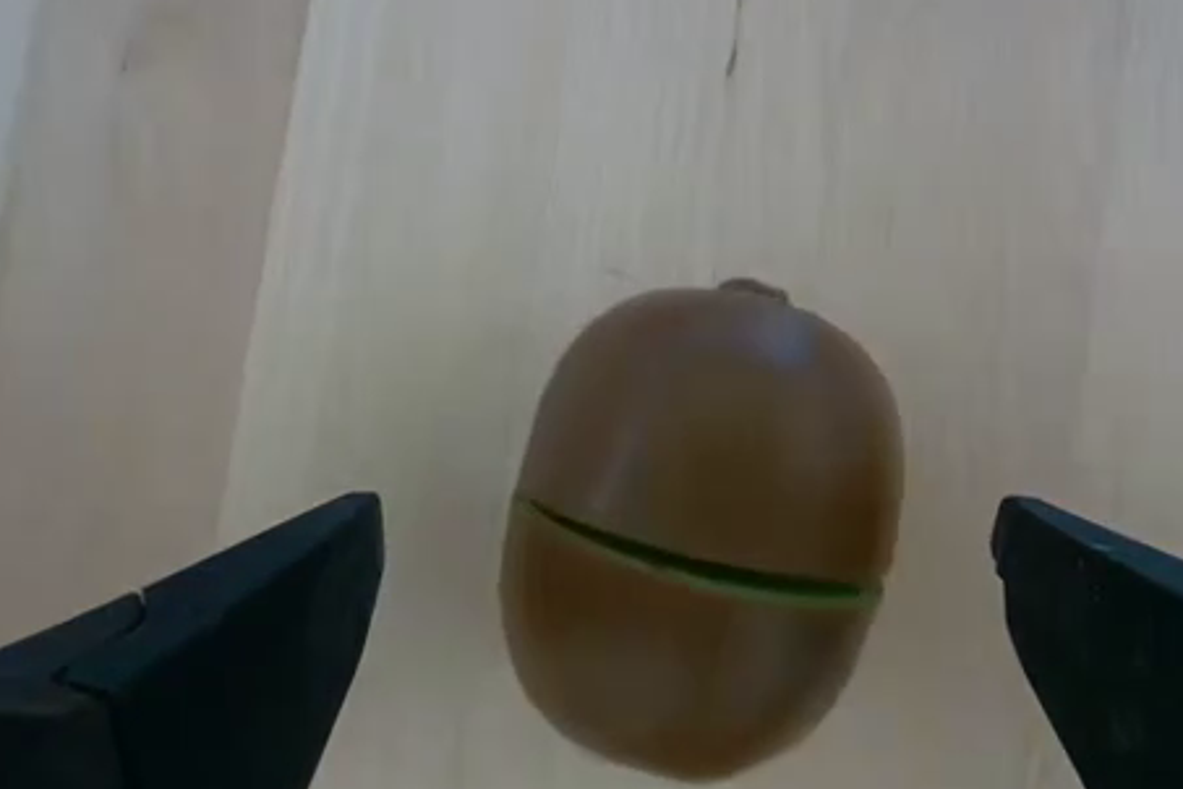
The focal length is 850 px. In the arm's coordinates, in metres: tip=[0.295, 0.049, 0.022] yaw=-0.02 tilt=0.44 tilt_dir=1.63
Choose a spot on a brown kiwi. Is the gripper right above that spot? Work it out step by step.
Brown kiwi: pixel (701, 542)
Spot straight below the gripper: (691, 540)
Gap right in the picture ≈ 0.000 m
Gap up in the picture ≈ 0.001 m
Picture right, in the arm's axes = (cos(yaw), sin(yaw)) = (cos(-0.02), sin(-0.02)) = (1.000, -0.020)
Picture up, in the arm's axes = (-sin(yaw), cos(yaw)) = (0.020, 1.000)
Move = gap right * picture right + gap up * picture up = 0.000 * (1.000, -0.020) + 0.001 * (0.020, 1.000) = (0.000, 0.001) m
Goal = tip + move = (0.295, 0.049) + (0.000, 0.001) = (0.295, 0.050) m
Distance to move = sqrt(0.000^2 + 0.001^2) = 0.001 m
Lined up (within 0.02 m)? 0.001 < 0.02, so yes
